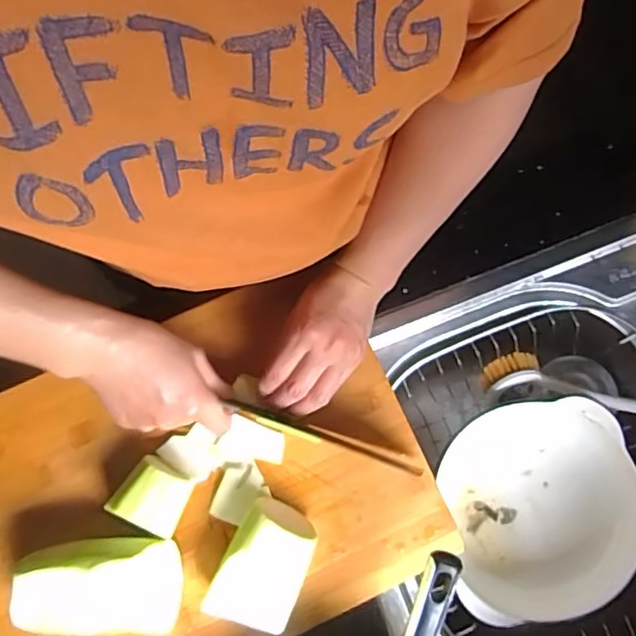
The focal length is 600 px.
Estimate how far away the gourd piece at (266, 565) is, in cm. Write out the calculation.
Edge pixels: (290, 505), (235, 624)
True size ≈ 10.0 cm
Apparent size = √((290 - 235)² + (624 - 505)²) = 131 px
Distance = focal length · true size / apparent size = 600 · 10.0 / 131 = 45.8 cm
